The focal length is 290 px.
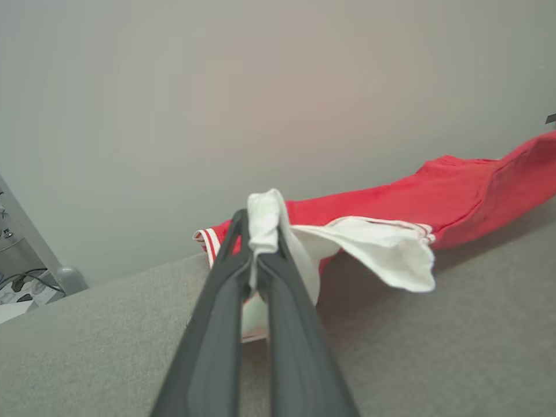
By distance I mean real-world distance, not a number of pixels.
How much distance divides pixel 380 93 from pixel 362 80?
4.8cm

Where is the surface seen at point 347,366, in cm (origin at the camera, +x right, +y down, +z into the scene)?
(4.7, 10.9, 20.4)

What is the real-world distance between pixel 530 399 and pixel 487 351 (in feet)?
0.11

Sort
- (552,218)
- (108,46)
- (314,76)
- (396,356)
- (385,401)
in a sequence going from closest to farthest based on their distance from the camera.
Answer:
(385,401) → (396,356) → (552,218) → (108,46) → (314,76)

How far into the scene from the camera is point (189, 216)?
546 mm

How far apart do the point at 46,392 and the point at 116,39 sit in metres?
0.42

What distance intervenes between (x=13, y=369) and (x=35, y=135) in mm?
338

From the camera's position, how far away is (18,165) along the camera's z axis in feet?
1.32

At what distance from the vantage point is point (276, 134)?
1.680ft

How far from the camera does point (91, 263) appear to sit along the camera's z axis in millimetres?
537

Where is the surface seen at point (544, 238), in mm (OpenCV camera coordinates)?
(246, 28, 283)

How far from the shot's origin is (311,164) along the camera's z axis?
0.57 metres

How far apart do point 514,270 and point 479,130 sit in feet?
1.72

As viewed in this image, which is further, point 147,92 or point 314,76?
point 314,76

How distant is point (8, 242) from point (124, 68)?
1263 millimetres

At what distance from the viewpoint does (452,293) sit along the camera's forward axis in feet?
0.80

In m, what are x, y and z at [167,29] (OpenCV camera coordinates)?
(-0.157, -0.258, 0.377)

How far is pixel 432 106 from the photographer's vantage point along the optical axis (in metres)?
0.59

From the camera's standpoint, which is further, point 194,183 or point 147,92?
point 194,183

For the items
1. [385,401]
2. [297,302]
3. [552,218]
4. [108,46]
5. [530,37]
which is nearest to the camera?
[297,302]

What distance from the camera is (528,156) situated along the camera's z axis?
0.857ft

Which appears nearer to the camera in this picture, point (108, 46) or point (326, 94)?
point (108, 46)

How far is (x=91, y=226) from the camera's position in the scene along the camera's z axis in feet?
1.62
